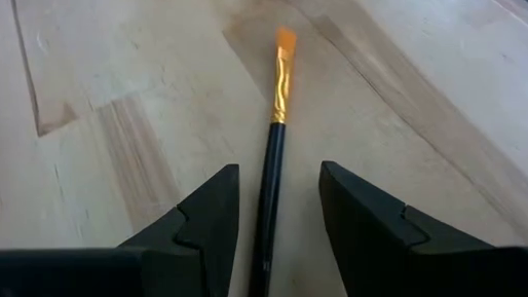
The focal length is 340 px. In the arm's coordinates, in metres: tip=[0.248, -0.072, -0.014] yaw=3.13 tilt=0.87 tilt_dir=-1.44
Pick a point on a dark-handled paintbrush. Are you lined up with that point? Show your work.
Dark-handled paintbrush: at (273, 160)
Spot straight below the gripper: (289, 189)
Gap right in the picture ≈ -0.005 m
Gap up in the picture ≈ 0.010 m
Picture right, in the arm's axes = (cos(yaw), sin(yaw)) = (cos(3.13), sin(3.13)) = (-1.000, 0.012)
Picture up, in the arm's axes = (-sin(yaw), cos(yaw)) = (-0.012, -1.000)
Move = gap right × picture right + gap up × picture up = -0.005 × (-1.000, 0.012) + 0.010 × (-0.012, -1.000) = (0.005, -0.010) m
Goal = tip + move = (0.248, -0.072) + (0.005, -0.010) = (0.253, -0.082) m
Length of the move = √(0.005² + (-0.010)²) = 0.011 m
Lined up (within 0.02 m)? 0.011 < 0.02, so yes
